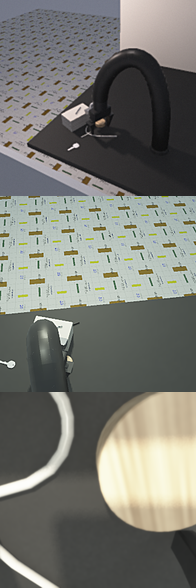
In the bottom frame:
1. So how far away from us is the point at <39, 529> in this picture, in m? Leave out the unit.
0.100
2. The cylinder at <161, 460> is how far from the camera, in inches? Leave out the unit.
2.6
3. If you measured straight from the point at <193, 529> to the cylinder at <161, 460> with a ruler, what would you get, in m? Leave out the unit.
0.059
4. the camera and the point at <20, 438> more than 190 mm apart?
no
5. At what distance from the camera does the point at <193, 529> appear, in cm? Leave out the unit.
10.6
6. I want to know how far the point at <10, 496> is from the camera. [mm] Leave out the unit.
91
